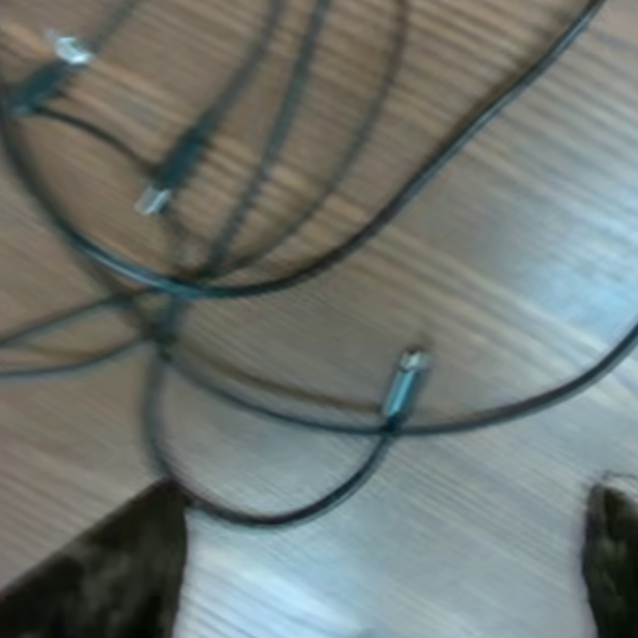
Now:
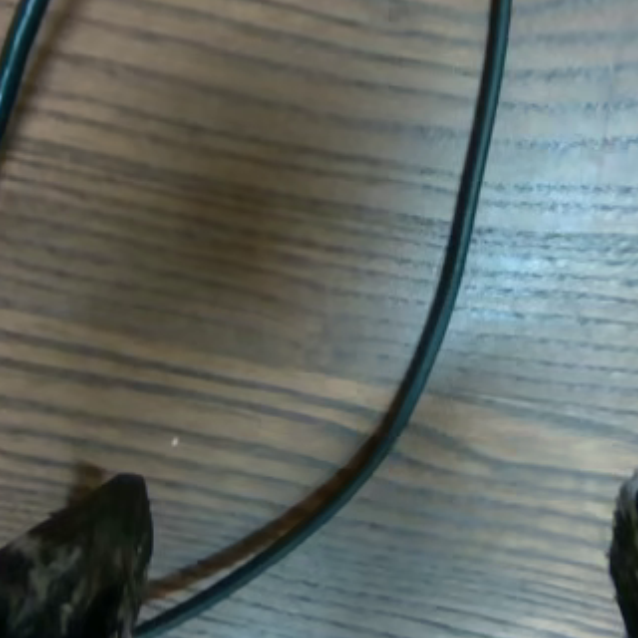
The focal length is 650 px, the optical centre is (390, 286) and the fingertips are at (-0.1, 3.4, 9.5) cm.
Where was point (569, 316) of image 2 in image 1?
out of view
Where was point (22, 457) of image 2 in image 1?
[394, 319]
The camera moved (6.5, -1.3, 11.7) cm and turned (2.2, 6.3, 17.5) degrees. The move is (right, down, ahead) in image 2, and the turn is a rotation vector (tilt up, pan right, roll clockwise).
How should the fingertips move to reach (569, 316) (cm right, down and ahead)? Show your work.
Same point in image 1: out of view, so can't triangulate
Estimated depth ≈ 15.3 cm
Right of the camera = (x − centre x) × depth ÷ focal length = (569 − 390) × 15.3 ÷ 650 = 4.2 cm
Down from the camera = (y − centre y) × depth ÷ focal length = (316 − 286) × 15.3 ÷ 650 = 0.7 cm
From the fingertips = (right, down, depth) − fingertips = (4.2, 0.7, 15.3) − (-0.1, 3.4, 9.5) = (4.3, -2.7, 5.8) cm
Between the fingers? no
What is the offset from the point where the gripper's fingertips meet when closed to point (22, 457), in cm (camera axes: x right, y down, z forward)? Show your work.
Same point in image 1: (394, 319)
Lens distortion: small
Without the rotation = (394, 319) rotated by (-2.2, -6.3, -17.5) degrees = (337, 352)
Parallax in x = 337 − 22 = 315 px
Pixels from centre = 337 − 390 = -53 px
Depth = (focal length × move right − pixels from centre × move ahead) ÷ parallax = (650 × 6.5 − (-53) × 11.7) ÷ 315 = (4225 − (-620.1)) ÷ 315 = 4845.1 ÷ 315 = 15.4 cm
Right of the camera = (x − centre x) × depth ÷ focal length = (22 − 390) × 15.4 ÷ 650 = -8.7 cm
Down from the camera = (y − centre y) × depth ÷ focal length = (457 − 286) × 15.4 ÷ 650 = 4.1 cm
From the fingertips = (right, down, depth) − fingertips = (-8.7, 4.1, 15.4) − (-0.1, 3.4, 9.5) = (-8.6, 0.7, 5.9) cm
Between the fingers? no
